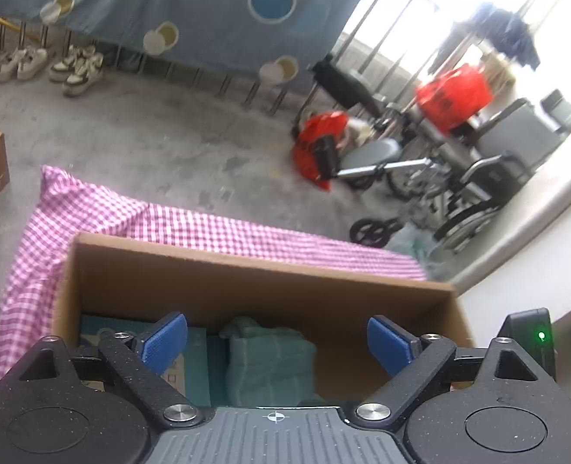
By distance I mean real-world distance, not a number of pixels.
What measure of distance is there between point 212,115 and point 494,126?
1319 millimetres

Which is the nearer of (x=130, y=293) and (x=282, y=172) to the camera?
(x=130, y=293)

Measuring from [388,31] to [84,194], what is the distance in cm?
150.3

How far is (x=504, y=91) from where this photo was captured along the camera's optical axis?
56.60 inches

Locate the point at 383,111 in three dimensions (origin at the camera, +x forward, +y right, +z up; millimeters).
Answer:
(1135, 372, 456)

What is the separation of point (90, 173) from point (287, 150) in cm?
87.6

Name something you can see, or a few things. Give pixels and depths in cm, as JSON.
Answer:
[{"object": "pink checked cloth", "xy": [111, 225], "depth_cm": 27.8}, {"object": "blue hanging sheet", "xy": [190, 4], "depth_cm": 107.7}]

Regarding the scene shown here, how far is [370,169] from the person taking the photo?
960 millimetres

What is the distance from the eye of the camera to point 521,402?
2.00 inches

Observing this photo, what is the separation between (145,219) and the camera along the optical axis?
12.55 inches

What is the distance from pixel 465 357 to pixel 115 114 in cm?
132.6

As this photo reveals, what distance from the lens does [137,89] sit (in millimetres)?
1242

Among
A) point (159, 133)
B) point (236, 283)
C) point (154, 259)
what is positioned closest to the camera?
point (154, 259)

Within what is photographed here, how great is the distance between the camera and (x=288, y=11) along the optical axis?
116.5 centimetres

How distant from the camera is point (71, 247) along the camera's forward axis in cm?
16.3

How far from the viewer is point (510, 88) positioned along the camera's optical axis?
1.404 meters

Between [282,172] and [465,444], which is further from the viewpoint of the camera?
[282,172]

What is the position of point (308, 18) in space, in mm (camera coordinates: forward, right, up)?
(1193, 104, 927)
